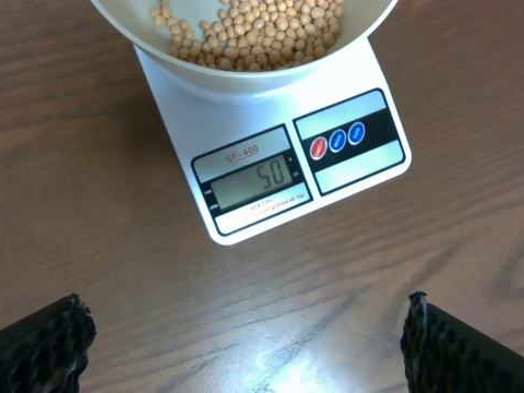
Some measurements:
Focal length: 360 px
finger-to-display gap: 15 centimetres
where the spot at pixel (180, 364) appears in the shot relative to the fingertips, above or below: Below
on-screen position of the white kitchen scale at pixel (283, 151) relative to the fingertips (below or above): Above
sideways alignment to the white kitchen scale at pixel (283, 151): Right by 2 centimetres
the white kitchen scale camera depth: 24 centimetres
